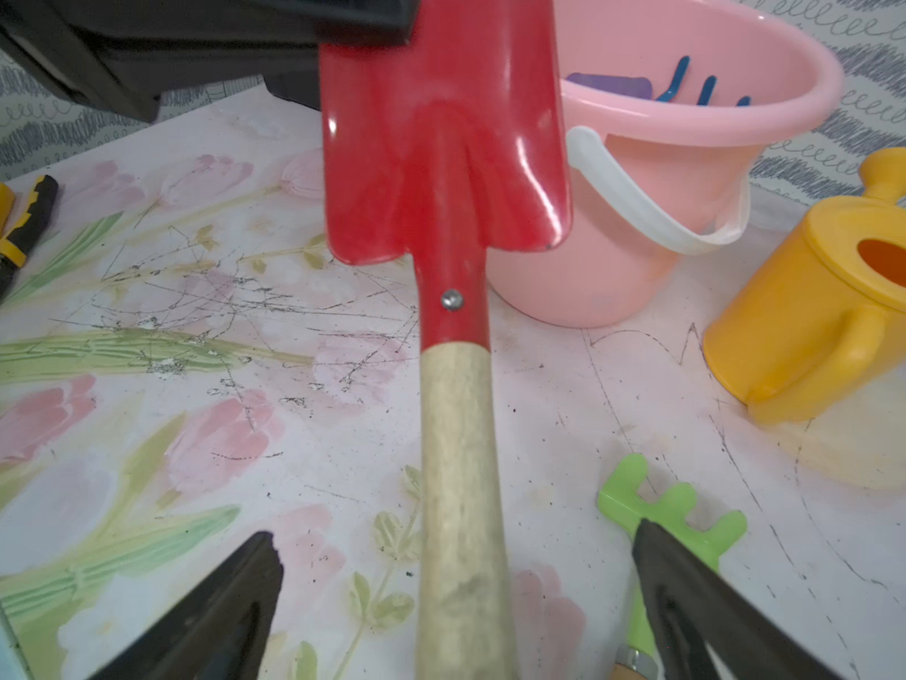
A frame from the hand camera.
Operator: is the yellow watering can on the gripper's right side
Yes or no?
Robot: yes
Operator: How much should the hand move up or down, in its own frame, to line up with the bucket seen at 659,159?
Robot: 7.5 cm up
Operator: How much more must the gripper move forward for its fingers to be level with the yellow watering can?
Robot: 13.2 cm
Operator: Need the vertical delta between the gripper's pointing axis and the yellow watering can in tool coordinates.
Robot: 1.9 cm up
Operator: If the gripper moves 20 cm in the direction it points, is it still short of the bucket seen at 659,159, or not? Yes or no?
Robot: no
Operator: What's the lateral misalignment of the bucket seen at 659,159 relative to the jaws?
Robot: 9.9 cm right
